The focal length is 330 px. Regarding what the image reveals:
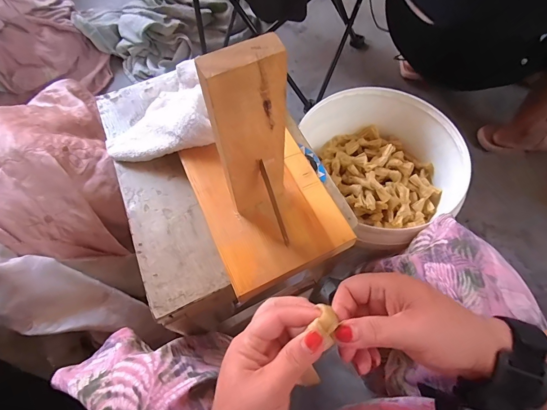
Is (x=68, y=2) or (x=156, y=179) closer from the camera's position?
(x=156, y=179)

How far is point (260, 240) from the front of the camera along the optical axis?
35.7 cm

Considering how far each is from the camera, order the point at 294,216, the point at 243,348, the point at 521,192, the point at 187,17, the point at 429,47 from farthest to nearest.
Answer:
1. the point at 187,17
2. the point at 521,192
3. the point at 429,47
4. the point at 294,216
5. the point at 243,348

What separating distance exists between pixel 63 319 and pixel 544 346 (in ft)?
1.730

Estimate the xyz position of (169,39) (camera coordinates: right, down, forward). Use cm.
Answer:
(-33.9, -53.8, 107.1)

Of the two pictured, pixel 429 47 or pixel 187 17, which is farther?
pixel 187 17

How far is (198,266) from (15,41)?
1040 millimetres

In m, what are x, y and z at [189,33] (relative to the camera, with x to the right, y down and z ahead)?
(-0.280, -0.572, 1.098)

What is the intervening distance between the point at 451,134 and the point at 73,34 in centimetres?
112.8

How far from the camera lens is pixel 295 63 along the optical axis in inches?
44.94

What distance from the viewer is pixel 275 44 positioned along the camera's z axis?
0.214 m

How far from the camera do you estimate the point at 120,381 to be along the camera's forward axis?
31.7 cm

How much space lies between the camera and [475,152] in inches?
36.45

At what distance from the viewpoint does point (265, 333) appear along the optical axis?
26.5 centimetres

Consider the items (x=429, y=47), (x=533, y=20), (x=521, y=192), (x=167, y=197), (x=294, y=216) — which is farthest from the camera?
(x=521, y=192)

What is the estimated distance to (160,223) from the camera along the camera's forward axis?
39.7 centimetres

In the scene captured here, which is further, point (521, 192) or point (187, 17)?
point (187, 17)

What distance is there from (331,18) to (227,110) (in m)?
1.176

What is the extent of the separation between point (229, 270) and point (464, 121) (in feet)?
3.050

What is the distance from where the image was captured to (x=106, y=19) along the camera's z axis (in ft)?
3.707

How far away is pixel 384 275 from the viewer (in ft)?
0.898

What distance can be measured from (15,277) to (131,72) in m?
0.875

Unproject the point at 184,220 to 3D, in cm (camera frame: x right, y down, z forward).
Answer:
(-10.7, 1.9, 39.8)
